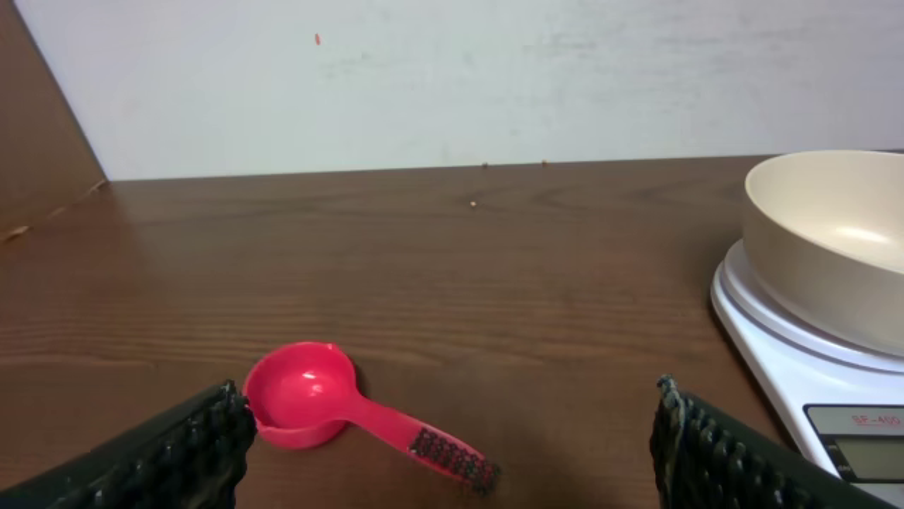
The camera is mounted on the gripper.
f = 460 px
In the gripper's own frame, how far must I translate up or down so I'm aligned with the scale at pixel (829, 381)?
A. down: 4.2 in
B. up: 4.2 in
A
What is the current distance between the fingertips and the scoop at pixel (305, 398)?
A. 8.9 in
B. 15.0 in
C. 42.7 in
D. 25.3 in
A
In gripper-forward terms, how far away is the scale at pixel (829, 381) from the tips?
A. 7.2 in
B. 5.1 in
B
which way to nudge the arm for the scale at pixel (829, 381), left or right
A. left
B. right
B
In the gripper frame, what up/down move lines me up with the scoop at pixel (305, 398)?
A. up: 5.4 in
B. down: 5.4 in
B
